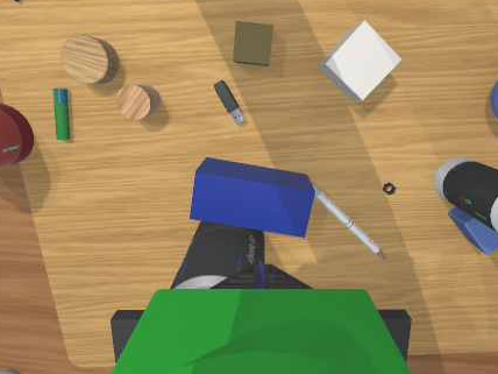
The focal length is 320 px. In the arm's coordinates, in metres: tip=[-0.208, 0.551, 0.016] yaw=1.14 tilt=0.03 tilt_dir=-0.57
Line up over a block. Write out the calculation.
Block: pixel (251, 197)
Going straight down, the gripper lands at: (261, 199)
Offset right in the picture: about -0.008 m
Offset up in the picture: about 0.002 m
Picture right, in the arm's axes = (cos(yaw), sin(yaw)) = (cos(1.14), sin(1.14)) = (0.418, 0.909)
Picture up, in the arm's axes = (-sin(yaw), cos(yaw)) = (-0.909, 0.418)
Move = offset right * picture right + offset up * picture up = -0.008 * (0.418, 0.909) + 0.002 * (-0.909, 0.418) = (-0.005, -0.006) m
Goal = tip + move = (-0.208, 0.551) + (-0.005, -0.006) = (-0.213, 0.545) m
Distance to move = sqrt((-0.005)^2 + (-0.006)^2) = 0.008 m
Lined up already (within 0.02 m)? 0.008 < 0.02, so yes
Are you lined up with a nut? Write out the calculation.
Nut: pixel (391, 191)
Going straight down, the gripper lands at: (261, 199)
Offset right in the picture: about 0.121 m
Offset up in the picture: about -0.008 m, after correcting for the viewing angle (in raw pixels, the point is above the landing spot)
Picture right, in the arm's axes = (cos(yaw), sin(yaw)) = (cos(1.14), sin(1.14)) = (0.418, 0.909)
Picture up, in the arm's axes = (-sin(yaw), cos(yaw)) = (-0.909, 0.418)
Move = offset right * picture right + offset up * picture up = 0.121 * (0.418, 0.909) + (-0.008) * (-0.909, 0.418) = (0.058, 0.107) m
Goal = tip + move = (-0.208, 0.551) + (0.058, 0.107) = (-0.150, 0.658) m
Distance to move = sqrt(0.058^2 + 0.107^2) = 0.122 m
Lined up (within 0.02 m)? 0.122 >= 0.02, so no
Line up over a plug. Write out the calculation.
Plug: pixel (228, 100)
Going straight down, the gripper lands at: (261, 199)
Offset right in the picture: about -0.028 m
Offset up in the picture: about 0.074 m
Picture right, in the arm's axes = (cos(yaw), sin(yaw)) = (cos(1.14), sin(1.14)) = (0.418, 0.909)
Picture up, in the arm's axes = (-sin(yaw), cos(yaw)) = (-0.909, 0.418)
Move = offset right * picture right + offset up * picture up = -0.028 * (0.418, 0.909) + 0.074 * (-0.909, 0.418) = (-0.079, 0.005) m
Goal = tip + move = (-0.208, 0.551) + (-0.079, 0.005) = (-0.287, 0.556) m
Distance to move = sqrt((-0.079)^2 + 0.005^2) = 0.079 m
Lined up already (within 0.02 m)? 0.079 >= 0.02, so no
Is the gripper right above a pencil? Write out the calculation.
Pencil: pixel (348, 223)
Going straight down, the gripper lands at: (261, 199)
Offset right in the picture: about 0.082 m
Offset up in the picture: about -0.038 m
Picture right, in the arm's axes = (cos(yaw), sin(yaw)) = (cos(1.14), sin(1.14)) = (0.418, 0.909)
Picture up, in the arm's axes = (-sin(yaw), cos(yaw)) = (-0.909, 0.418)
Move = offset right * picture right + offset up * picture up = 0.082 * (0.418, 0.909) + (-0.038) * (-0.909, 0.418) = (0.069, 0.059) m
Goal = tip + move = (-0.208, 0.551) + (0.069, 0.059) = (-0.139, 0.610) m
Distance to move = sqrt(0.069^2 + 0.059^2) = 0.091 m
Lined up (within 0.02 m)? 0.091 >= 0.02, so no
